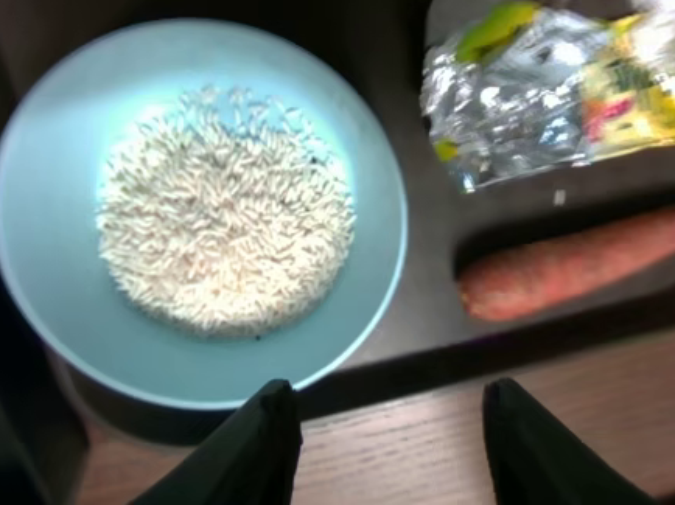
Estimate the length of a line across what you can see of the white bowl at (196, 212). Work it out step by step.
Real size ≈ 11.8 cm
Edge pixels: (2, 270), (393, 154)
Apparent size = √((393 - 2)² + (270 - 154)²) = 408 px
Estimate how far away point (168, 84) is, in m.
0.169
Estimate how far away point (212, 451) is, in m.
0.067
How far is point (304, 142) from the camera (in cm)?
18.5
